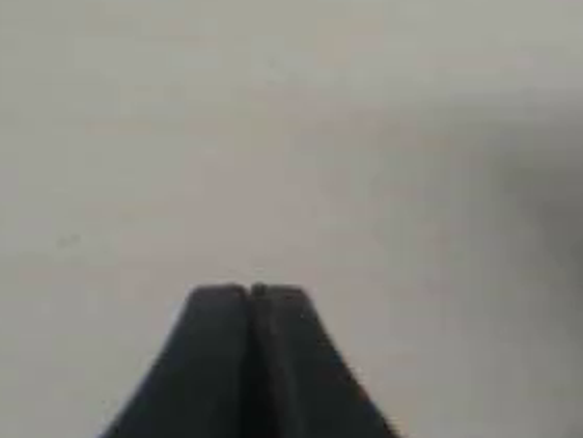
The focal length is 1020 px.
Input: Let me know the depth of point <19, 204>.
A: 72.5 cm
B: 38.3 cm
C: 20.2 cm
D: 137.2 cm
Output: B
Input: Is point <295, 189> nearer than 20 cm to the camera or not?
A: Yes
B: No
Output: B
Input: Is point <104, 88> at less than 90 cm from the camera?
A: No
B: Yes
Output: B
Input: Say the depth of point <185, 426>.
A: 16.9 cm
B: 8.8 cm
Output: B
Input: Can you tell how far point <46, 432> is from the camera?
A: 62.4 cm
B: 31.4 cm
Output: B
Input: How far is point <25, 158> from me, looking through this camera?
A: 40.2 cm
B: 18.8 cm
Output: A
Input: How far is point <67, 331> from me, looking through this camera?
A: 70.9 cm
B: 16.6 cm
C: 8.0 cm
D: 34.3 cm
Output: D
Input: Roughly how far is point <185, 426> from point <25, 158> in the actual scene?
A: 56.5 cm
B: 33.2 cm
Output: B
